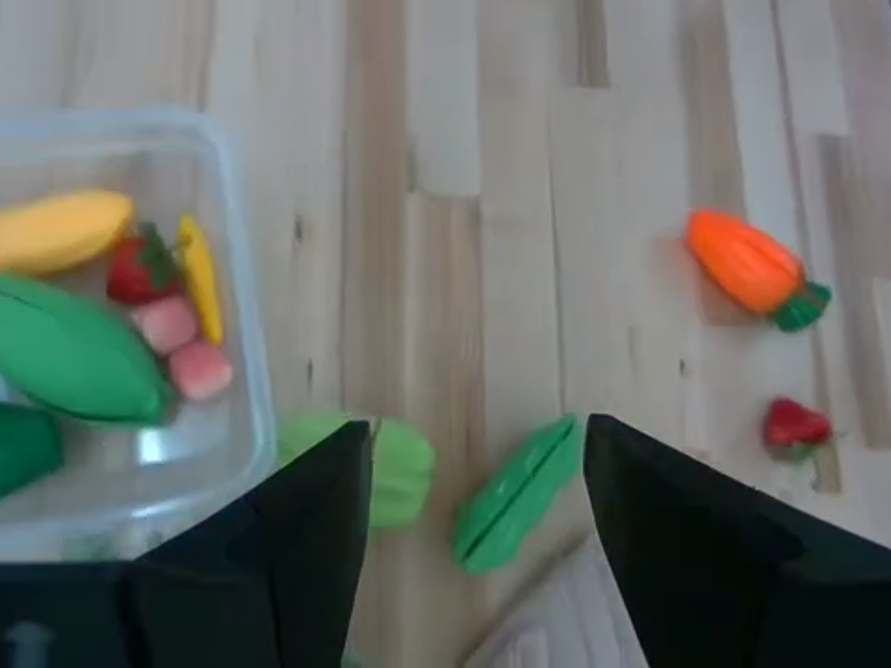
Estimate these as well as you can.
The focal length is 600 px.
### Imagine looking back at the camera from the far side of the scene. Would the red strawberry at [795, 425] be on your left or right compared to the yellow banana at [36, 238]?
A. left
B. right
A

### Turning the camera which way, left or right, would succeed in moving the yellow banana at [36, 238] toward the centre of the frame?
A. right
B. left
B

